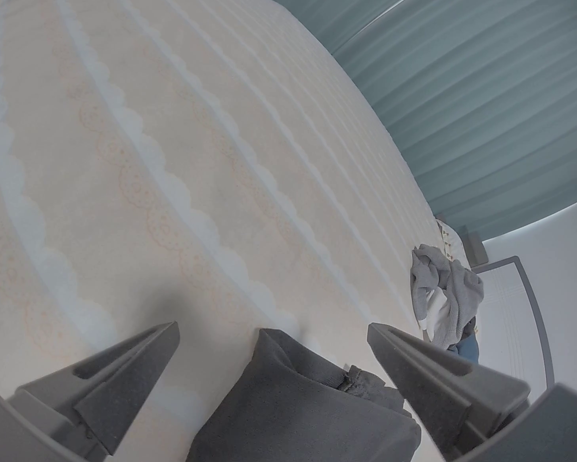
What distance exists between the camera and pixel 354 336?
183mm

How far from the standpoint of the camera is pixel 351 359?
17.1 centimetres

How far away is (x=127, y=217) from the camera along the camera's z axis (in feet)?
0.283

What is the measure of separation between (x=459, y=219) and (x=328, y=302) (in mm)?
1735

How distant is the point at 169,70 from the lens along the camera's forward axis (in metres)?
0.131

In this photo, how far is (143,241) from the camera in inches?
3.51

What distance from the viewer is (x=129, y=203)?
0.089 meters

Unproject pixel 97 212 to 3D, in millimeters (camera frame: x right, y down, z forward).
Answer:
(-93, -9, 76)

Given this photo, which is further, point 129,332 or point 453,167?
point 453,167

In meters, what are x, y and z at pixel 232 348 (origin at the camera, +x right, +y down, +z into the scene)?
(-0.030, 0.066, 0.103)

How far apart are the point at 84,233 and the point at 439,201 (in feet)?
5.771

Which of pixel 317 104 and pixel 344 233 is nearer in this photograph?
pixel 344 233

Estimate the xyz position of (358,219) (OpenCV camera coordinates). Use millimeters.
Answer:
(93, -15, 267)

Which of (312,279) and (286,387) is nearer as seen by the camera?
(286,387)

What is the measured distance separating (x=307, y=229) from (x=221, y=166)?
0.295 ft

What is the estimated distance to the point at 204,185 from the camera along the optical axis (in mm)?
125

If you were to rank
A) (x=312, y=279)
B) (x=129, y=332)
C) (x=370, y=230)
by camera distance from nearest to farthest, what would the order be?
(x=129, y=332) < (x=312, y=279) < (x=370, y=230)

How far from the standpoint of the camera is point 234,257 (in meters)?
0.125

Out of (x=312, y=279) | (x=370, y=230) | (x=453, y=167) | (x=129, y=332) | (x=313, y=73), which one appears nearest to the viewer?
(x=129, y=332)

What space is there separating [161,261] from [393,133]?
150.7 cm

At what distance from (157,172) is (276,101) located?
0.623 ft

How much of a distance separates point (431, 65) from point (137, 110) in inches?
59.70

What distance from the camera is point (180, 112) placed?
128mm
